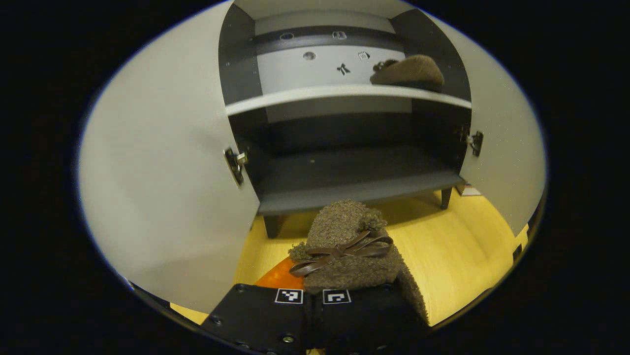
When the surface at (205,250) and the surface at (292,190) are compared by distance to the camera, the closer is the surface at (205,250).
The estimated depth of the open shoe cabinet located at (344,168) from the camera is 391 mm.
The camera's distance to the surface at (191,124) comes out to 110 mm.
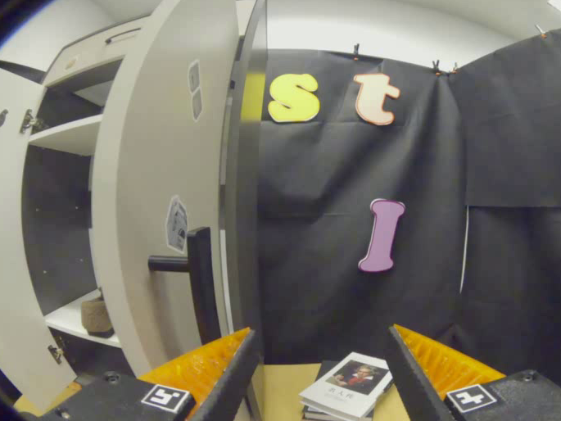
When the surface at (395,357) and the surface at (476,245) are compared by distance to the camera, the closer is the surface at (395,357).
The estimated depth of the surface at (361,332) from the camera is 842 mm.
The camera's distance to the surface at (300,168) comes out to 909 mm.
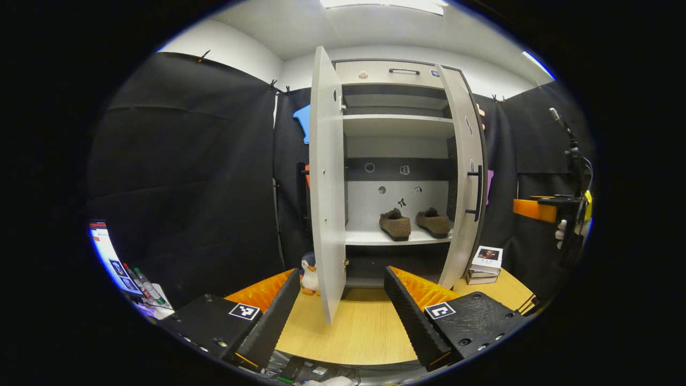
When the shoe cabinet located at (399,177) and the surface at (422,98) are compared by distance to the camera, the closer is the surface at (422,98).
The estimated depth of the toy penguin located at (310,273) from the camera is 676 mm.
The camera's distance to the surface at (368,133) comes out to 687 mm.
